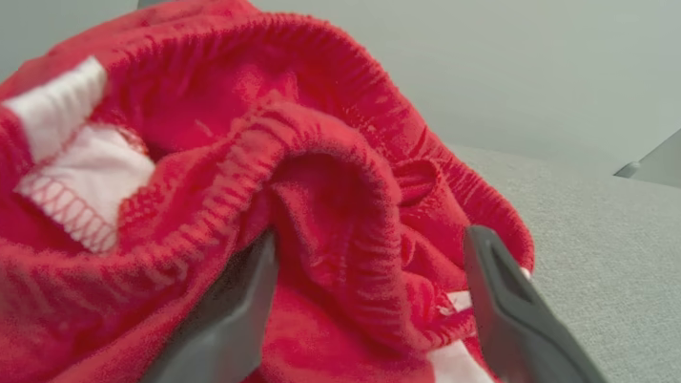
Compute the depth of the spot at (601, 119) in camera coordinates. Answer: 85.3 centimetres
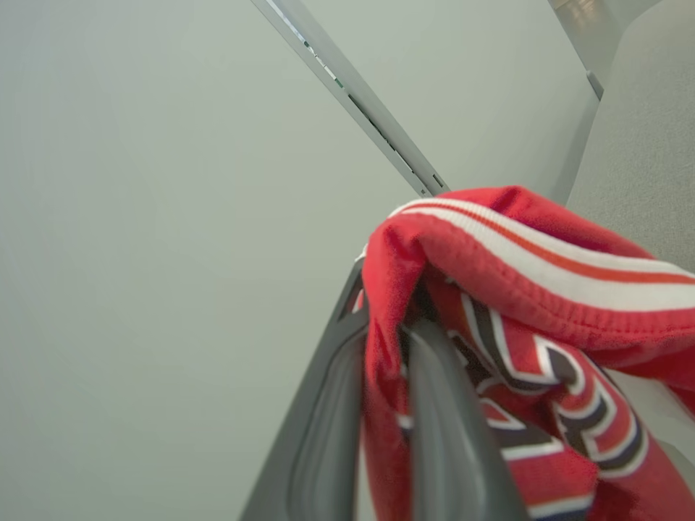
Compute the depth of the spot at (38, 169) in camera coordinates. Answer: 41.4 centimetres
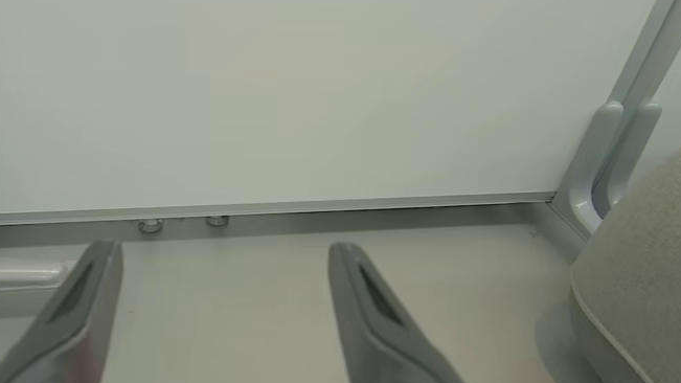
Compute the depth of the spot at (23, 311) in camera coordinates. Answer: 59.4 centimetres
